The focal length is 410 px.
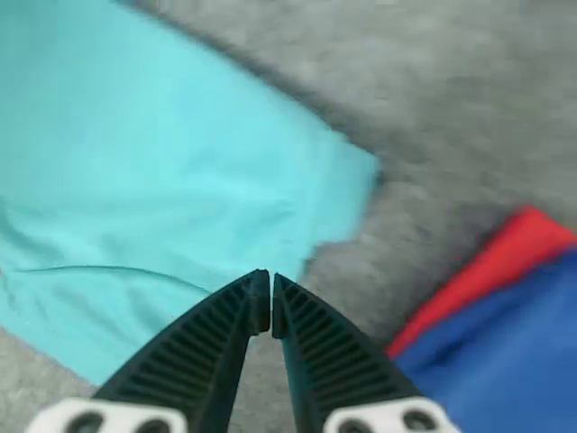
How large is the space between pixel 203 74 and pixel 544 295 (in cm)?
20.5

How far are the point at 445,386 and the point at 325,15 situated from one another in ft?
0.645

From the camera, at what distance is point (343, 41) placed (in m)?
0.209

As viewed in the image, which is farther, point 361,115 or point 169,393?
point 361,115

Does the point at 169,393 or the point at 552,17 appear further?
the point at 552,17

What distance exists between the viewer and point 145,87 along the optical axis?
208 mm

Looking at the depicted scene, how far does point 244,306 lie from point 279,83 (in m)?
0.136

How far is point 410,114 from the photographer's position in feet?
0.726

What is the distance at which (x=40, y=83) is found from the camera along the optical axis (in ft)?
0.668

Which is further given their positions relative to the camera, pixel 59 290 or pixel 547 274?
pixel 59 290

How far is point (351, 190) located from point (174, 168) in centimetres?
9.8

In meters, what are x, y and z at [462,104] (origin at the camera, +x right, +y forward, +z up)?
(0.090, 0.222, 0.061)

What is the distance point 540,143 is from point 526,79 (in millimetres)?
37

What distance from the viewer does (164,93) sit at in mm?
209

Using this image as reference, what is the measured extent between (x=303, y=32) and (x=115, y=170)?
0.400 feet

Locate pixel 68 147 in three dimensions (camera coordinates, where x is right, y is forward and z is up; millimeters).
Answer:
(-120, 213, 36)

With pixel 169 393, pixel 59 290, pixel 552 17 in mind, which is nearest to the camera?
pixel 169 393

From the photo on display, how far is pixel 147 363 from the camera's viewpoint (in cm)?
8.8

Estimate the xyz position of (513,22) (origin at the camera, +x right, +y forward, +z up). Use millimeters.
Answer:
(112, 212, 101)

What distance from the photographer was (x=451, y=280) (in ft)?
0.827

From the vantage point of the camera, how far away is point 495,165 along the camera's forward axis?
0.767 feet

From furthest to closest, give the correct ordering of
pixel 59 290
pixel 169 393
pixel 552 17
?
pixel 59 290 → pixel 552 17 → pixel 169 393

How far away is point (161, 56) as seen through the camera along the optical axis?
20.4 centimetres
